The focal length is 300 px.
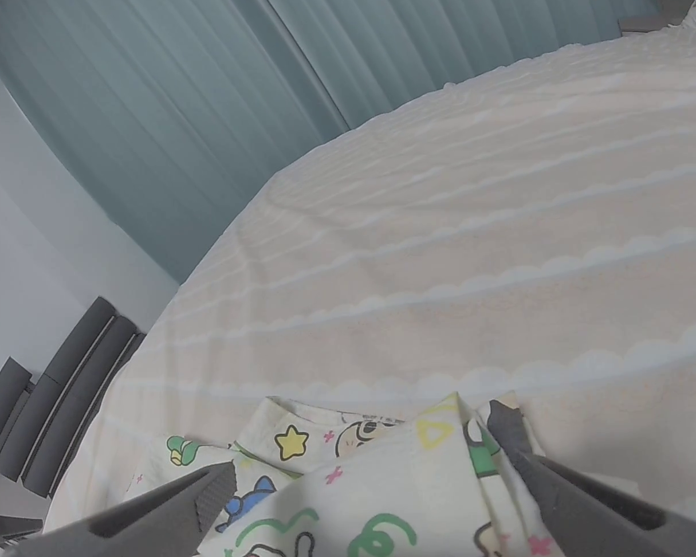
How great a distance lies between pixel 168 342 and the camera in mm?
467

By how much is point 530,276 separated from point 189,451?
10.34 inches

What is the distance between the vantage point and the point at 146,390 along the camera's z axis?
0.38 metres

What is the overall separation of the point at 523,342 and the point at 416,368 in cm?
6.4

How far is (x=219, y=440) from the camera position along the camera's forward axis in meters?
0.21

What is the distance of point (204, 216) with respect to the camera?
5.586 feet

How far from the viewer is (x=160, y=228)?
1.79m

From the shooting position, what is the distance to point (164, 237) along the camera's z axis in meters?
1.83

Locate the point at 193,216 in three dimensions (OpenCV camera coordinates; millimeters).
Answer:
(-941, -391, 1715)

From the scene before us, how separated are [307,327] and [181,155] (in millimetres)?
1651

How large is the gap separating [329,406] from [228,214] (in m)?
1.71

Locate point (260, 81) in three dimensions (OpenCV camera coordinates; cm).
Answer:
(-39.5, -88.7, 119.6)

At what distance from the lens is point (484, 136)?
0.38 metres

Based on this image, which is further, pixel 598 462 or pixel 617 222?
pixel 617 222

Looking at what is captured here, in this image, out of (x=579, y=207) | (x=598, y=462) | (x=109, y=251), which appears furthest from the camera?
(x=109, y=251)

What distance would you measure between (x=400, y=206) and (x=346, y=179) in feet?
0.80

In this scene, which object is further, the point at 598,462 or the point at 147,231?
the point at 147,231

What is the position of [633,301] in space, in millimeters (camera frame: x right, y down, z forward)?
(153, 7, 118)

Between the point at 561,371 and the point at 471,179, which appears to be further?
the point at 471,179

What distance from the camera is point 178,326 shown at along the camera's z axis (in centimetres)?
49.2

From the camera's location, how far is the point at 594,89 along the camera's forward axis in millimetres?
329

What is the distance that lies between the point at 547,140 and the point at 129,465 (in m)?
0.62

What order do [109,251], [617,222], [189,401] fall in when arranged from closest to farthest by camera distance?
[617,222], [189,401], [109,251]
